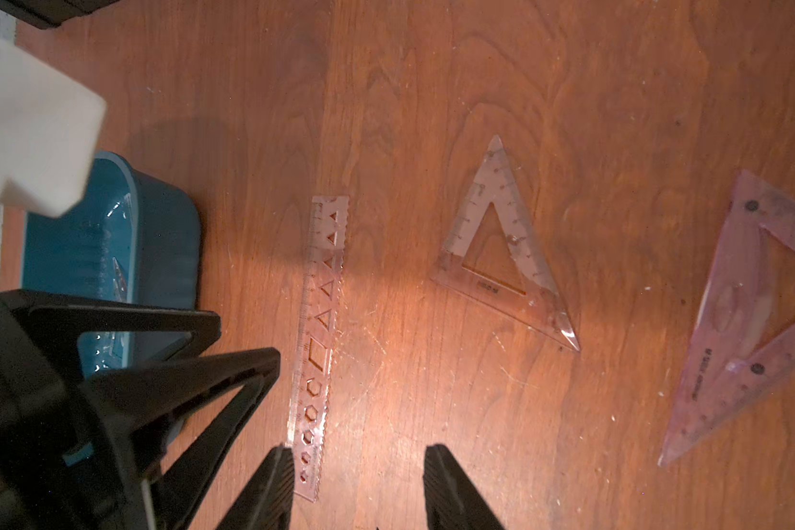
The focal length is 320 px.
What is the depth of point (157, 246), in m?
0.236
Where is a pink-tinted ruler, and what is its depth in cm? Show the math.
Position in the image: (329, 206)
Edge pixels: (300, 495), (331, 196)
Apparent size = √((331 − 300)² + (495 − 196)²) = 301 px
Actual size ≈ 20.5 cm
Distance = focal length × actual size ÷ apparent size = 320 × 20.5 ÷ 301 = 21.8 cm
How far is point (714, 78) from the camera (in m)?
0.150
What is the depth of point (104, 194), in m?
0.313
